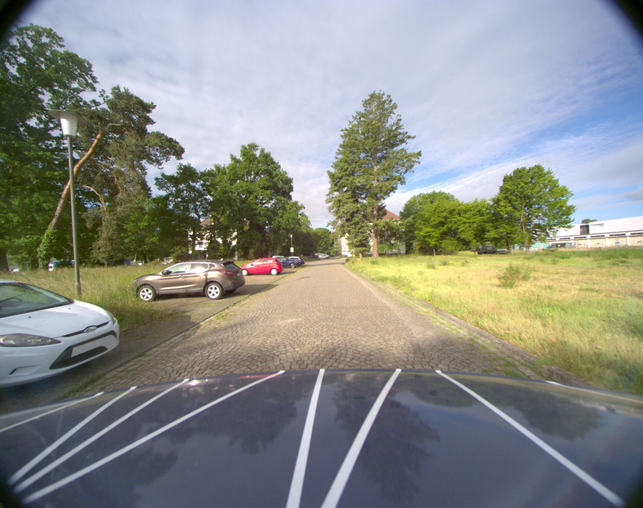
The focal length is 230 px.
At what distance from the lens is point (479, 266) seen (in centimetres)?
1702

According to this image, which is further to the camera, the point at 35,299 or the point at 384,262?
the point at 384,262

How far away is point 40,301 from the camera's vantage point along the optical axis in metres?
3.90

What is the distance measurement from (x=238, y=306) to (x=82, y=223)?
32.8 meters

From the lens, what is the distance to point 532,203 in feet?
87.8

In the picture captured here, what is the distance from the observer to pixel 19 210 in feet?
71.3

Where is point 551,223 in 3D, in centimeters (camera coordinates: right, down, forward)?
(2587, -369, 2549)

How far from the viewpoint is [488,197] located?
127ft

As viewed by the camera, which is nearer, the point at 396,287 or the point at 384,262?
the point at 396,287

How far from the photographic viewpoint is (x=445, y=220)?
43.5 metres

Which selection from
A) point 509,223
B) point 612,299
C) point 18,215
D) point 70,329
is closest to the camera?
point 70,329

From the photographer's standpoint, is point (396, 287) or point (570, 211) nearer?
point (396, 287)

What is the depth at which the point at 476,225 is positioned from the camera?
37.6 m

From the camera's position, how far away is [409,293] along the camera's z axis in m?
8.33

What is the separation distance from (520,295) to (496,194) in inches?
1135

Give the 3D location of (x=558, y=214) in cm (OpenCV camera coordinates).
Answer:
(2614, -468, 2506)

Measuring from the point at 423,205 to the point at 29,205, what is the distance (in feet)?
212

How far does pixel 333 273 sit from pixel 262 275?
6532mm

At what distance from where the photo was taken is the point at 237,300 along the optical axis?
9.27 m

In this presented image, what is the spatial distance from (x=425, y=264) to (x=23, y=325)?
23.1 meters

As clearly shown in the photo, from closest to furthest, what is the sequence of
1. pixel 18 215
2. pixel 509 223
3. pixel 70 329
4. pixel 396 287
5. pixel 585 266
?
1. pixel 70 329
2. pixel 396 287
3. pixel 585 266
4. pixel 18 215
5. pixel 509 223

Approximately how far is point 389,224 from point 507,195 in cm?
1472

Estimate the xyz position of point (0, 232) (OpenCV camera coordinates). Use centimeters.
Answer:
(-3091, -235, 2167)
